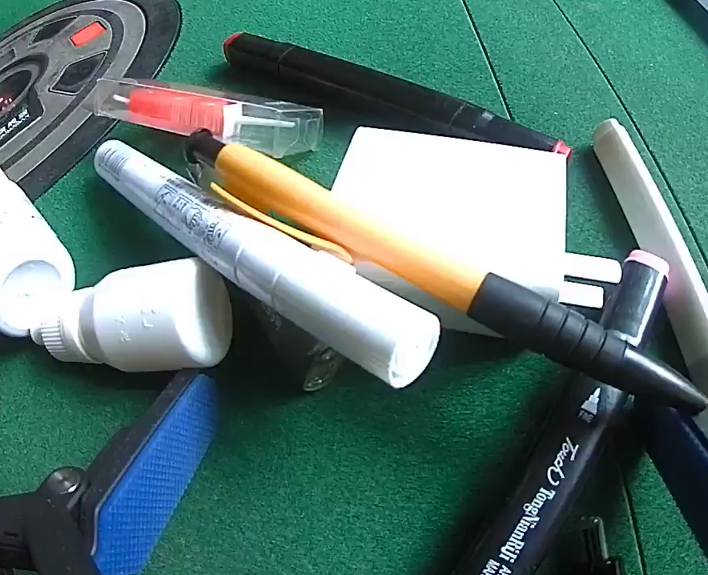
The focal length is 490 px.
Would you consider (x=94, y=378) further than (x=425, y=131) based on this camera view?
No

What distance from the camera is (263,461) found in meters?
0.114

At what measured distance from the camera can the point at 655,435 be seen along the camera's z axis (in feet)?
0.298

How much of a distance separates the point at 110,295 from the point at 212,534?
6.1 cm

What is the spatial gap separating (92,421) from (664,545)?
15.0cm

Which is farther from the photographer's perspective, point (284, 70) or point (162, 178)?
point (284, 70)

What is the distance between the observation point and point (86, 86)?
20.5cm

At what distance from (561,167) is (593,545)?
0.296 ft

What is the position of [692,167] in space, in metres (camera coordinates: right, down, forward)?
(0.121, -0.041, 0.143)

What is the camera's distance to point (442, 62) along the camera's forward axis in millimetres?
183

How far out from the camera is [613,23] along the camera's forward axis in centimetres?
19.2

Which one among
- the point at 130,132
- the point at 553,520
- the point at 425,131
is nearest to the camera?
the point at 553,520

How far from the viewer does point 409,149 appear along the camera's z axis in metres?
0.120

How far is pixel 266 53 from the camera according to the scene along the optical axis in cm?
17.6

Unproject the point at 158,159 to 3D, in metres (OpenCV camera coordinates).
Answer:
(-0.074, -0.045, 0.170)

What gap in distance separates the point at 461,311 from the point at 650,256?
5.9 cm

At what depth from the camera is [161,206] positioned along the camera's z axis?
0.123 meters

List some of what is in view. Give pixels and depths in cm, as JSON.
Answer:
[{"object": "long black marker", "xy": [384, 91], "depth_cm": 15.6}, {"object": "white stick", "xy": [665, 251], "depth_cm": 11.7}, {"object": "black art marker", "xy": [512, 548], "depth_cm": 8.4}, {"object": "orange pen", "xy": [400, 251], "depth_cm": 9.6}]
